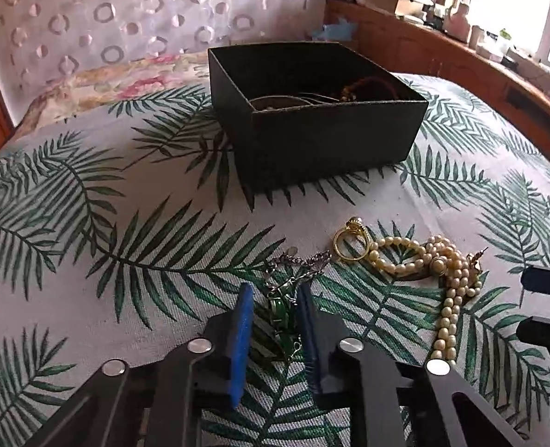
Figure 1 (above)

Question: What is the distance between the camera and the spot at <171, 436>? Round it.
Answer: approx. 4 cm

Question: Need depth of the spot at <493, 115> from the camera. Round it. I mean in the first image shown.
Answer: approx. 31 cm

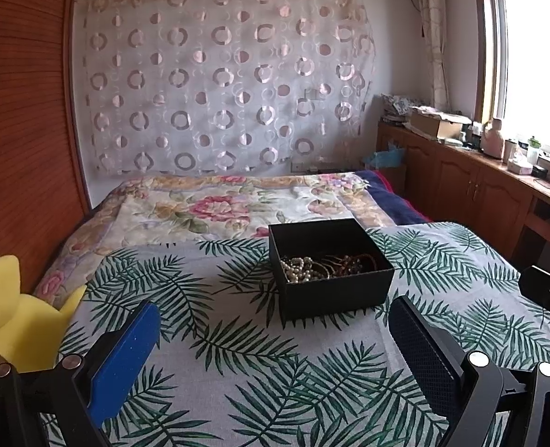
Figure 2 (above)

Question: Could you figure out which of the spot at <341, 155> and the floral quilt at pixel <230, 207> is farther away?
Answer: the spot at <341, 155>

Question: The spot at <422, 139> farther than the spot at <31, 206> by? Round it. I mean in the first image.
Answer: approx. 8 cm

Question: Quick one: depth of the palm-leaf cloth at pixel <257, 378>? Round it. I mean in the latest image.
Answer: approx. 24 cm

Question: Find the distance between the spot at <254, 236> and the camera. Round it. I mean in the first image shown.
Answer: approx. 16 cm

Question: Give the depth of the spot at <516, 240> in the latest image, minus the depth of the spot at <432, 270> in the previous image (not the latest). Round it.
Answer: 89 cm

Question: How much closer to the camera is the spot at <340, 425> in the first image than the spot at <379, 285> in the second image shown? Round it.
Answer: 21 cm

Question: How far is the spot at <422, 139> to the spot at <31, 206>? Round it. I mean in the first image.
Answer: approx. 34 cm

